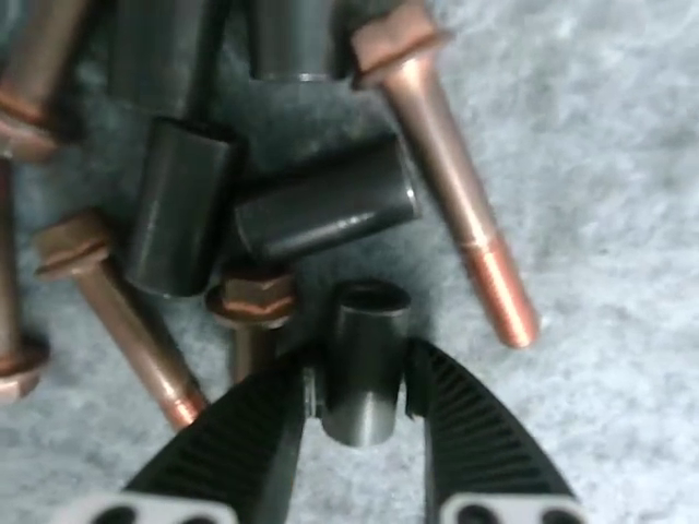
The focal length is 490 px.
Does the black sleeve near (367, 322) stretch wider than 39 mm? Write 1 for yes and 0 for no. 0
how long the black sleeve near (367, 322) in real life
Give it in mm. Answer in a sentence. At full length, the black sleeve near (367, 322) measures close to 42 mm.
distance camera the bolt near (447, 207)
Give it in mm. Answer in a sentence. The image puts the bolt near (447, 207) at a depth of 115 mm.
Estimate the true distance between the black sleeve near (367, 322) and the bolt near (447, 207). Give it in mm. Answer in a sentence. Between the black sleeve near (367, 322) and the bolt near (447, 207), the distance is 33 mm.
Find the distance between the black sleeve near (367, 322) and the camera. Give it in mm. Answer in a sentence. The distance from the camera to the black sleeve near (367, 322) is 113 mm.
